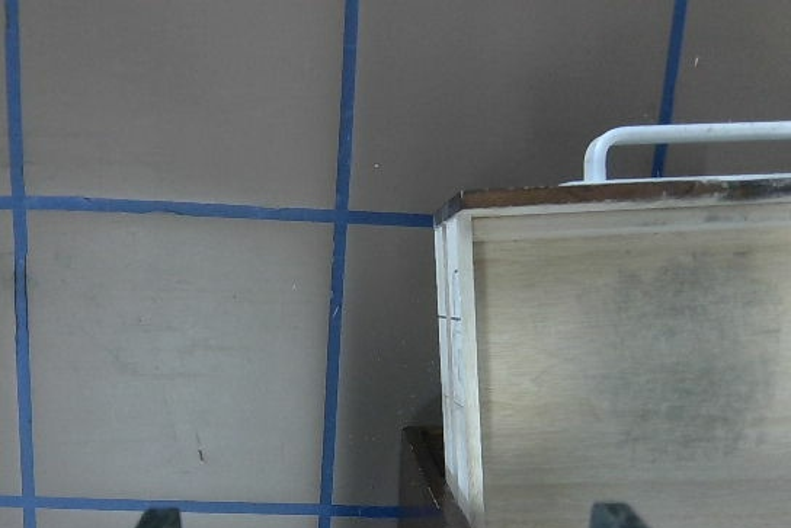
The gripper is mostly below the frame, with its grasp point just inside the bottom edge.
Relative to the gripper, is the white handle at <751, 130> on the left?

No.

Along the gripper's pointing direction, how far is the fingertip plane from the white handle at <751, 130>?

Around 25.2 cm.

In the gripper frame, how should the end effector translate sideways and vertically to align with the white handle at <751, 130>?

21.4 cm to the right and 11.2 cm up.

